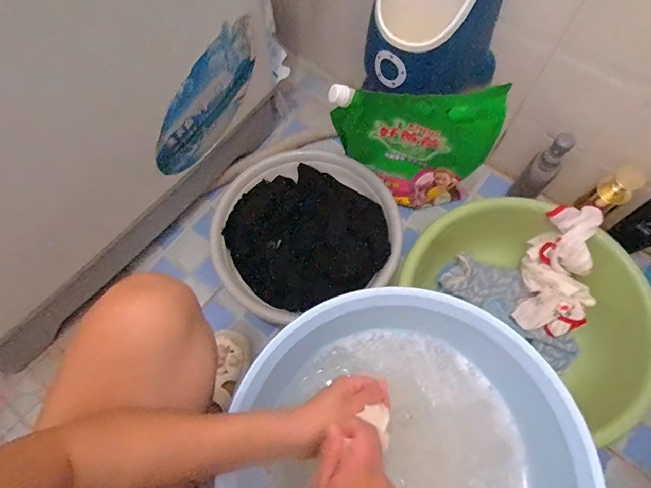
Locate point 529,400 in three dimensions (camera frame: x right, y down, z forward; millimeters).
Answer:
(270, 206, 525)

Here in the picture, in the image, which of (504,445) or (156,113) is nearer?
(504,445)

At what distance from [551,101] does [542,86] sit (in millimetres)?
34

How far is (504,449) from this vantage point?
19.50 inches

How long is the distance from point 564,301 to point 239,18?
2.416 feet

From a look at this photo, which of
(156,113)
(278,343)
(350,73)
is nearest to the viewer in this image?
(278,343)

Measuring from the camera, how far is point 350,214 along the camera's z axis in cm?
80.2

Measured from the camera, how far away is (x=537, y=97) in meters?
0.738

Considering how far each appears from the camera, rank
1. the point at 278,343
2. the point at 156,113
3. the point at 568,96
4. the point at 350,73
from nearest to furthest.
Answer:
the point at 278,343 → the point at 156,113 → the point at 568,96 → the point at 350,73

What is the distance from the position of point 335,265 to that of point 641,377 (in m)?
0.529

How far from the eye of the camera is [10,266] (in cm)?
60.9

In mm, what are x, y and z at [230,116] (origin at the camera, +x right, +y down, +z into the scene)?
(-183, -248, 771)

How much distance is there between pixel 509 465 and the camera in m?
0.490

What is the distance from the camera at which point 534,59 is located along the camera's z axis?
69.2 cm

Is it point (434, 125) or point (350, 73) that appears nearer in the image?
point (434, 125)

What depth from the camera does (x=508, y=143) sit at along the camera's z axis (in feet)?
2.801

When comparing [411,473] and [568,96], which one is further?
[568,96]

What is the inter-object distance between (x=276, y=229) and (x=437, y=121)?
1.172ft

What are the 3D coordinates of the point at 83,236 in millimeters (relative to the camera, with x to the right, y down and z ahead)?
(-409, -13, 672)

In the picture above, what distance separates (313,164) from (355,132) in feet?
0.385

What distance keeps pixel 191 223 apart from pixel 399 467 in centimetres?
65.8

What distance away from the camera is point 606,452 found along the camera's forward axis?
2.317ft

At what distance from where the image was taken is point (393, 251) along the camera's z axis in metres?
0.716
